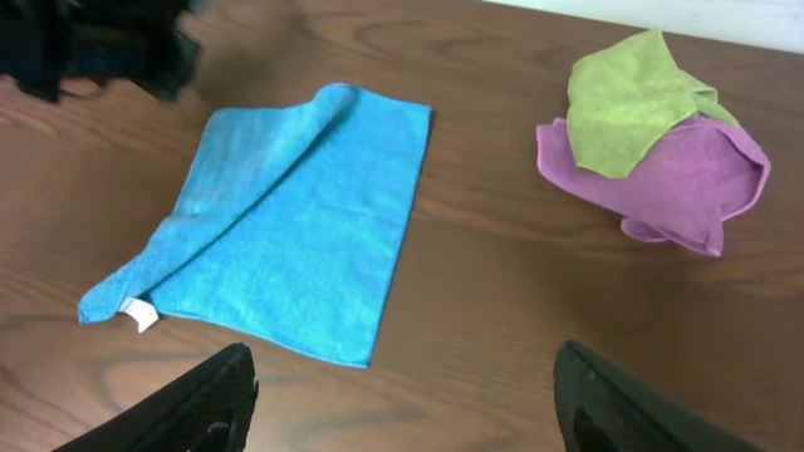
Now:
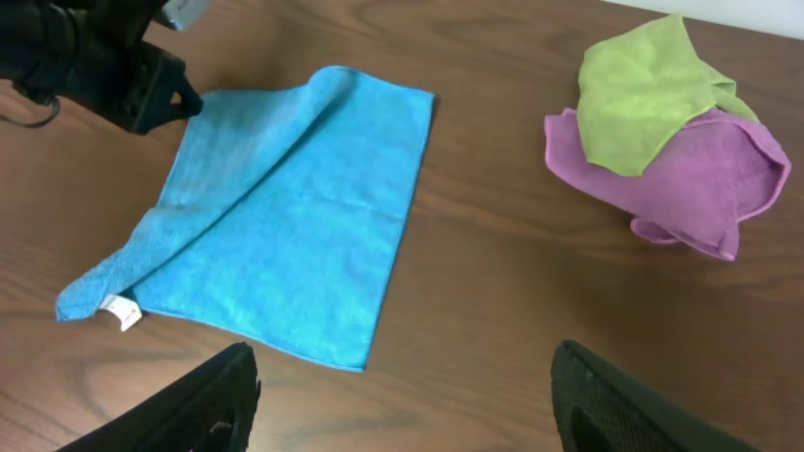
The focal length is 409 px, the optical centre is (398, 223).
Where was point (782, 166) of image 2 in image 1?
[761, 166]
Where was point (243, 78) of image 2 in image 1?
[252, 96]
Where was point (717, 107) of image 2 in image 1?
[699, 113]
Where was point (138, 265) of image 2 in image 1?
[156, 269]
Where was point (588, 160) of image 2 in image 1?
[578, 164]
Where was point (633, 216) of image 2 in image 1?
[623, 217]
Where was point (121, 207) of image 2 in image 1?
[138, 217]
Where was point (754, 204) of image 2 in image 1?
[738, 203]
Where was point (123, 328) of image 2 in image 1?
[140, 329]
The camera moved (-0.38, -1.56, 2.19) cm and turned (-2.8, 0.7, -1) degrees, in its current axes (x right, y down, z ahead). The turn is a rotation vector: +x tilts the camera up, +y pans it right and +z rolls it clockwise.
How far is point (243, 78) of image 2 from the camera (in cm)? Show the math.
Match in image 1: (252, 96)
Lens distortion: small
Without the rotation = (252, 96) rotated by (2.8, -0.7, 1) degrees = (246, 70)
Disparity in y = 70 − 78 = -8 px, too small to triangulate
Depth by eye ≈ 46.4 cm
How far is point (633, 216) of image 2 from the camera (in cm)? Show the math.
Match in image 1: (623, 217)
Lens distortion: small
Without the rotation = (623, 217) rotated by (2.8, -0.7, 1) degrees = (617, 201)
Disparity in x = 617 − 633 = -16 px
Pixels from centre = 617 − 398 = 219 px
Depth = (focal length × move right − pixels from centre × move ahead) ÷ disparity = (409 × (-0.38) − 219 × 2.19) ÷ (-16) = (-155.42 − 479.61) ÷ (-16) = -635.03 ÷ (-16) = 39.7 cm
